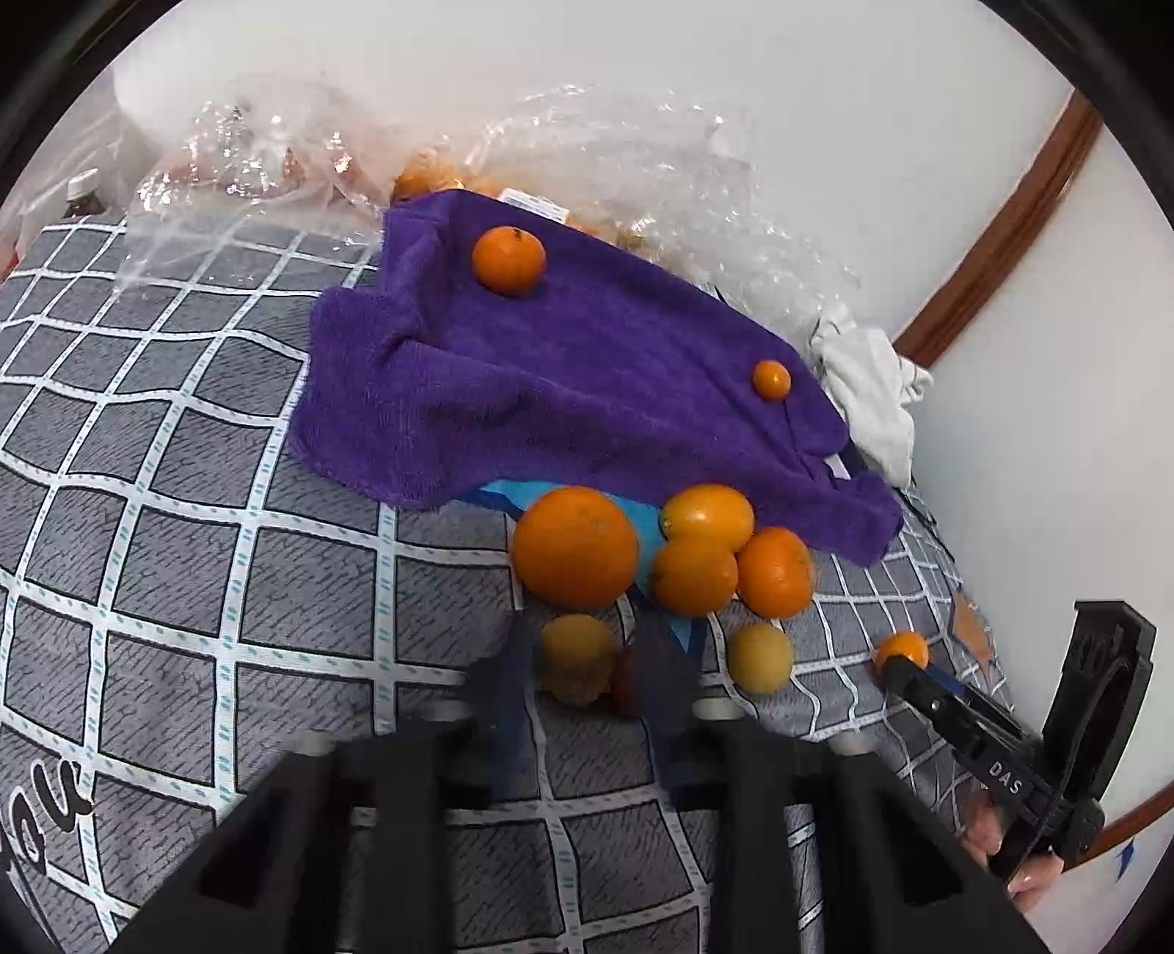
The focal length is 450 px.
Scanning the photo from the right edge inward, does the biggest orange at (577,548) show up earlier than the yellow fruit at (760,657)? no
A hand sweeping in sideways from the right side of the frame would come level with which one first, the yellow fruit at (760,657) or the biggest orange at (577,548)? the yellow fruit
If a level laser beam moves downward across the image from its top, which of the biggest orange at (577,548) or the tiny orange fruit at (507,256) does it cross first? the tiny orange fruit
